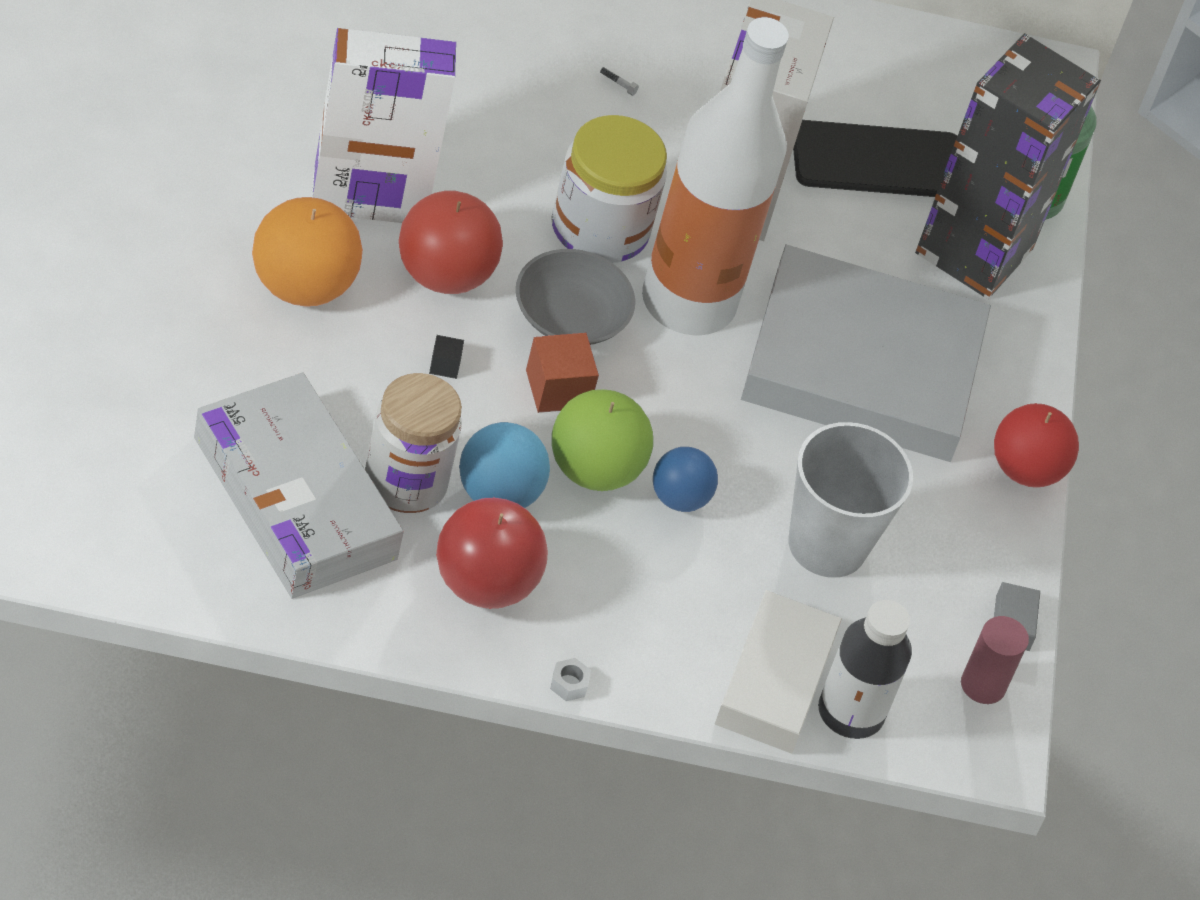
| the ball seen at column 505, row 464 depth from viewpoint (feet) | 9 |
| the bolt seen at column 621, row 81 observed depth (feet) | 10 |
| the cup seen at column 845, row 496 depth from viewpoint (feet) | 9 |
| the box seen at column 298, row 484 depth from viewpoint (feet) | 9 |
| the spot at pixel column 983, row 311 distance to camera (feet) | 10 |
